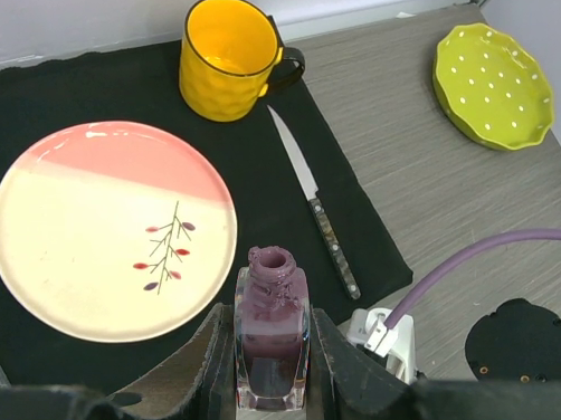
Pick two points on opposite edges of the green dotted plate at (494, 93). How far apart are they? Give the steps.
True size ~ 19.2 cm
Edge pixels: (442, 39), (542, 139)
Size in the image = sqrt((542 - 442)**2 + (139 - 39)**2) = 141 px
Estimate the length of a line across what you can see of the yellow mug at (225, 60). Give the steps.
True size ~ 11.2 cm
Edge pixels: (184, 99), (270, 20)
Size in the image = sqrt((270 - 184)**2 + (99 - 20)**2) = 117 px
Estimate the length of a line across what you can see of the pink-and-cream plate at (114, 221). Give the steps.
True size ~ 20.7 cm
Edge pixels: (113, 122), (113, 341)
Size in the image = 341 - 122 = 219 px
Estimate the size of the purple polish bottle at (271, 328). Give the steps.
True size ~ 4.9 cm
Edge pixels: (271, 247), (271, 410)
Size in the image = 410 - 247 = 163 px
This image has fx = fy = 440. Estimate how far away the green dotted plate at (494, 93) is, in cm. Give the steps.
Distance = focal length * true size / size in the image = 440 * 19.2 / 141 = 59.9 cm
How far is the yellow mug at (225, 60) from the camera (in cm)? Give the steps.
Distance = focal length * true size / size in the image = 440 * 11.2 / 117 = 42.1 cm
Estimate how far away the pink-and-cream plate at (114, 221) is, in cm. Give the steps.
Distance = focal length * true size / size in the image = 440 * 20.7 / 219 = 41.6 cm
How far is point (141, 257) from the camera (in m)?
0.397
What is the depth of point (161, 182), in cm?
42.1
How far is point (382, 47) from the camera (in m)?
0.575
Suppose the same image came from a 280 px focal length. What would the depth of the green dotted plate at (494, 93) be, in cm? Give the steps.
Distance = focal length * true size / size in the image = 280 * 19.2 / 141 = 38.1 cm
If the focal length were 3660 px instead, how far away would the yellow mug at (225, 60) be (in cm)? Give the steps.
Distance = focal length * true size / size in the image = 3660 * 11.2 / 117 = 350.4 cm
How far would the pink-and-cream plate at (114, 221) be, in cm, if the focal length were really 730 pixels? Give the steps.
Distance = focal length * true size / size in the image = 730 * 20.7 / 219 = 69.0 cm
